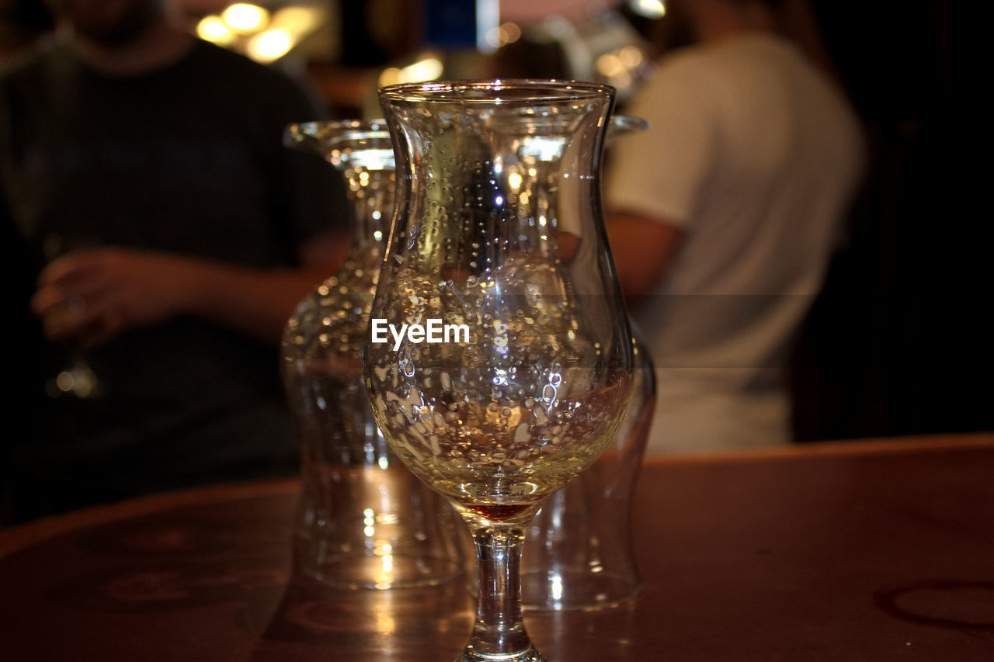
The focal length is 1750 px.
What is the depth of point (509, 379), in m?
0.487
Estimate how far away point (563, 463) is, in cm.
49.2
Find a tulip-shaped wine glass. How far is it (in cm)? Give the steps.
Pixel: (496, 315)
Edges: (496, 81), (504, 661)
Span in the image = sqrt((504 - 496)**2 + (661 - 81)**2) = 580 px
Real span ~ 16.5 cm
Distance from the camera = focal length * real span / span in the image = 1750 * 16.5 / 580 = 49.8 cm
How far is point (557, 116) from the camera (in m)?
0.504
